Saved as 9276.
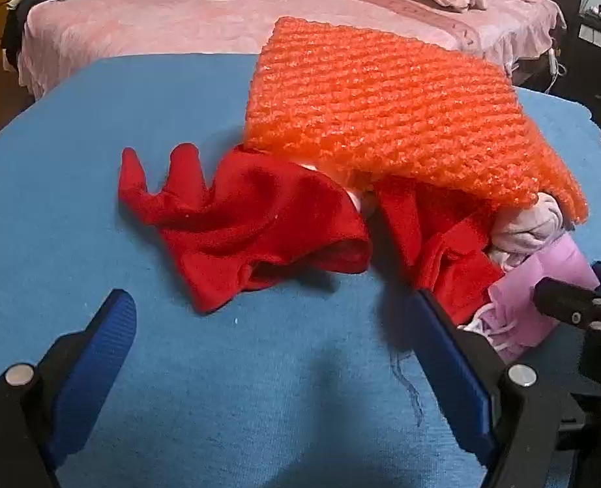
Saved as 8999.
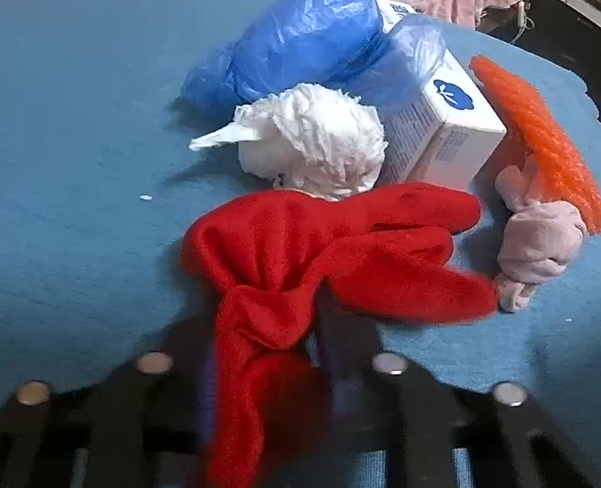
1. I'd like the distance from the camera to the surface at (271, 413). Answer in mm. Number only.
96
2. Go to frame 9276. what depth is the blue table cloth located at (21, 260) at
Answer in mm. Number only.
183
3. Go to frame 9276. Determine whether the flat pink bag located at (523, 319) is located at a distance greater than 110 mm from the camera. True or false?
True
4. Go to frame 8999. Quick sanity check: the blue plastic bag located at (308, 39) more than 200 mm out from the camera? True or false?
False
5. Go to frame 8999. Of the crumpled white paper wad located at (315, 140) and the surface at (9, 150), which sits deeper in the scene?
surface at (9, 150)
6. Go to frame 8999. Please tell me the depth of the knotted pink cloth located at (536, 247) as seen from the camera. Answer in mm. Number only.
135
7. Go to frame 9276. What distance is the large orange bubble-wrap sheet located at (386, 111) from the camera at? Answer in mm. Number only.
169
